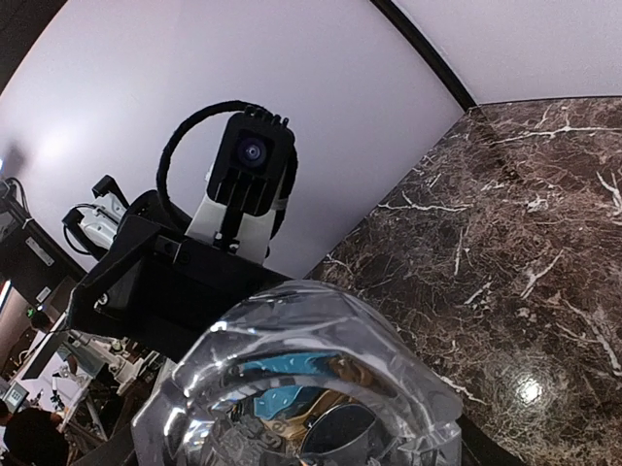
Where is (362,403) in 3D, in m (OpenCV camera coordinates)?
(0.012, 0.034, 0.061)

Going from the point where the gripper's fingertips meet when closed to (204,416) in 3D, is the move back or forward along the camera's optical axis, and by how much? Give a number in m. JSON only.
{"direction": "back", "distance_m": 0.034}

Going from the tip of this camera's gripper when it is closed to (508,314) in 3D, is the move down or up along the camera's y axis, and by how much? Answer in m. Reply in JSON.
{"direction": "down", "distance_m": 0.030}

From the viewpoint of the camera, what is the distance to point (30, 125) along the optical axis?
24.12 inches

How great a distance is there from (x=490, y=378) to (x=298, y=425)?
0.276 metres

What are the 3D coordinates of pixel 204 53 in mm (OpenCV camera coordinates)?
(-217, -401, 648)

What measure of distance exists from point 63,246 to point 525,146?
3.351 ft

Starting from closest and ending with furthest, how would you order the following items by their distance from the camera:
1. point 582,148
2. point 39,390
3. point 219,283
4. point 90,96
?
1. point 219,283
2. point 582,148
3. point 90,96
4. point 39,390

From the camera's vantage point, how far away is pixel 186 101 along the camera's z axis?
2.195 ft

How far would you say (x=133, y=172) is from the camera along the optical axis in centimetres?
68.9

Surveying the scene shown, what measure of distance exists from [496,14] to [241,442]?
679 millimetres

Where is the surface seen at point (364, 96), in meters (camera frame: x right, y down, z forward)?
(0.147, -0.319, 0.723)

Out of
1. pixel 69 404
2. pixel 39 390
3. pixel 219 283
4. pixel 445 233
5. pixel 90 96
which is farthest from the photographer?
pixel 69 404

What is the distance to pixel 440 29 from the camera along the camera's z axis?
1.991 ft

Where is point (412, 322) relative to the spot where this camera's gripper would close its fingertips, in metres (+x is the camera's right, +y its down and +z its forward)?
(0.139, 0.060, 0.301)

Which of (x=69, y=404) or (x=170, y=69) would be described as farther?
(x=69, y=404)

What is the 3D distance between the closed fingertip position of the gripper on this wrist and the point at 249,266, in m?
0.089

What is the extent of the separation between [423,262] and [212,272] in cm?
37.1

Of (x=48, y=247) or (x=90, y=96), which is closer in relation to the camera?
(x=90, y=96)

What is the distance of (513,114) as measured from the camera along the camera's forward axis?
0.529m

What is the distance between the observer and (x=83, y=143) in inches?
25.62

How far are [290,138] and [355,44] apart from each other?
0.667m

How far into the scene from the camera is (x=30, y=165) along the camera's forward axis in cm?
63.8

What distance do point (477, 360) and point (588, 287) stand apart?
0.130 m

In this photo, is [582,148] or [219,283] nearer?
[219,283]

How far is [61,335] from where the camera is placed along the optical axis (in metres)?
0.776

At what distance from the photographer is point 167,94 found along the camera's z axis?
659 mm
